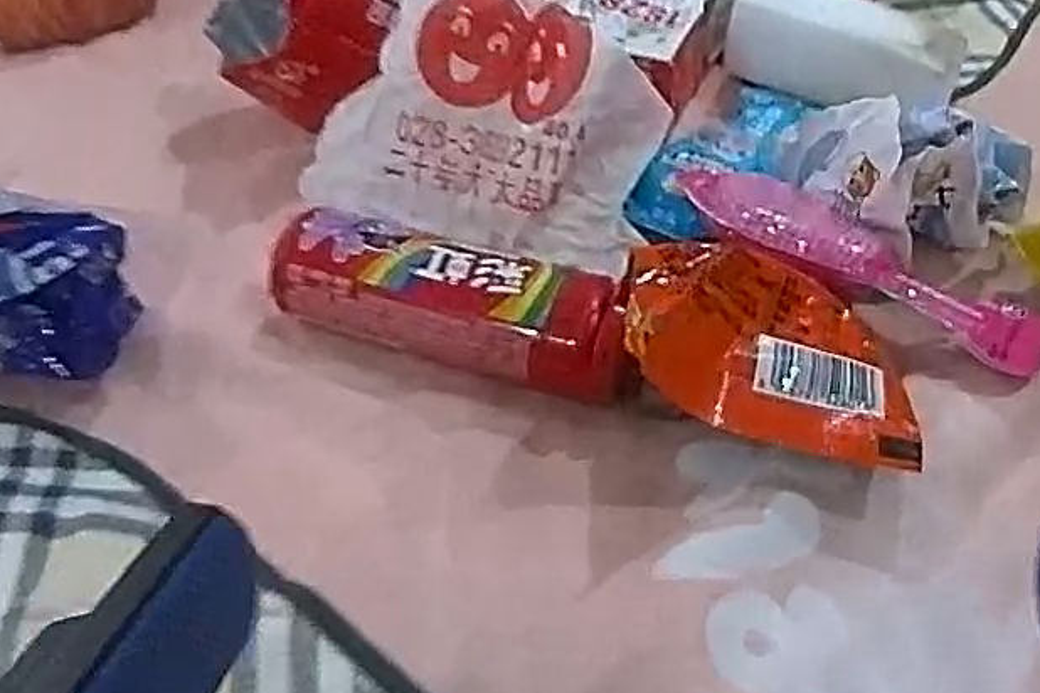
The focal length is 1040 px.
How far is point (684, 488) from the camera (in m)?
0.218
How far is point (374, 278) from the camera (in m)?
0.239
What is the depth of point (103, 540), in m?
0.193
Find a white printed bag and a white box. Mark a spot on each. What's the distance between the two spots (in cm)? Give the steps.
White printed bag: pixel (487, 111), depth ≈ 26.5 cm
White box: pixel (832, 36), depth ≈ 34.7 cm
Offset in the image plane ≈ 11.1 cm
Depth offset = 34.7 − 26.5 = 8.2 cm
Distance = √(offset in the image plane² + depth offset²) = √(11.1² + 8.2²) = 13.8 cm
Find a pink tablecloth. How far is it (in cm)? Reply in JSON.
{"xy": [520, 633], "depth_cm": 18.6}
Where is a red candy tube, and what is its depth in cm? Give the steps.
Position in the image: (445, 300)
Opposite edges: (441, 365), (466, 250)
Size in pixels = √((466 − 441)² + (365 − 250)²) = 118 px
Physical size ≈ 2.8 cm
Distance from the camera = focal length × physical size ÷ size in pixels = 1040 × 2.8 ÷ 118 = 24.7 cm
